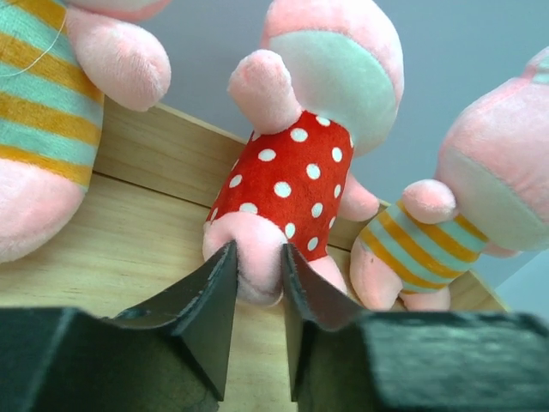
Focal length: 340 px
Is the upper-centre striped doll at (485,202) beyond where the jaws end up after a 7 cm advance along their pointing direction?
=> no
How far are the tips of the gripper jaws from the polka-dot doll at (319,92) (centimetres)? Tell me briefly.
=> 8.4 cm away.
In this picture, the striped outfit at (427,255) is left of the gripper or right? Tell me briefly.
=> Hmm, right.
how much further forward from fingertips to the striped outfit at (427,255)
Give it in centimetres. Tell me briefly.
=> Roughly 4.2 cm ahead of the tips.
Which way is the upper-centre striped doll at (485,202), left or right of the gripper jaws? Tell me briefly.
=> Right for the upper-centre striped doll at (485,202).
